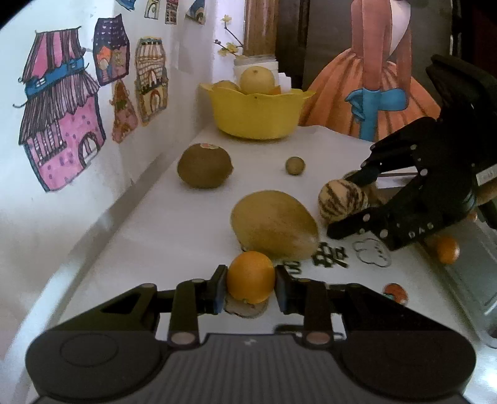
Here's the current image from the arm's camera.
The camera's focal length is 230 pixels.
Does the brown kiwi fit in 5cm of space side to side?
No
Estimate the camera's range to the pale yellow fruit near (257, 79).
30.4cm
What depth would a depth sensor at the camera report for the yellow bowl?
35.7cm
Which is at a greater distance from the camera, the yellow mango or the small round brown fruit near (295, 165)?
The small round brown fruit
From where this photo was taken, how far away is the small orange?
13.6cm
